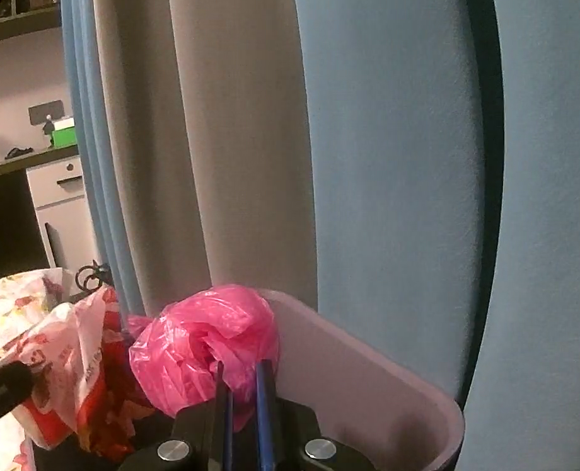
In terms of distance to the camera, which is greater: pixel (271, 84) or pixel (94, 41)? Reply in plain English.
Of the pair pixel (271, 84) and pixel (94, 41), the one farther out is pixel (94, 41).
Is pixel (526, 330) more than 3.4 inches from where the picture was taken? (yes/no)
yes
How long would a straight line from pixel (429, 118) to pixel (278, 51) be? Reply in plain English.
The straight-line distance between pixel (429, 118) and pixel (278, 51) is 5.8 inches.
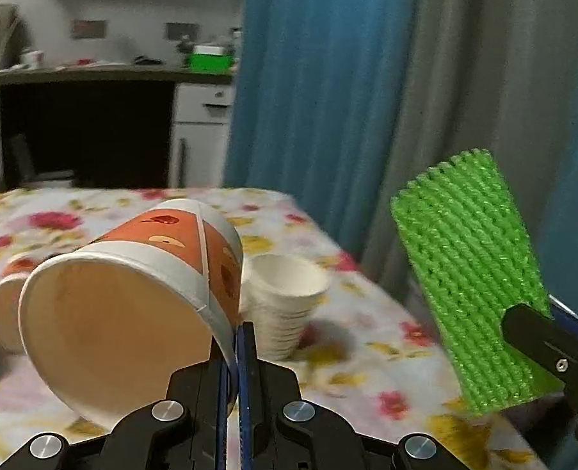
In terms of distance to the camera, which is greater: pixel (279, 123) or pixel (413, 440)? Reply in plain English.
Of the pair pixel (279, 123) and pixel (413, 440), the one farther out is pixel (279, 123).
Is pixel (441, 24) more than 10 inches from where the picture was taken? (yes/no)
yes
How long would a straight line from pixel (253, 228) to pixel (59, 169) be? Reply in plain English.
The straight-line distance between pixel (253, 228) and pixel (59, 169) is 51.4 inches.
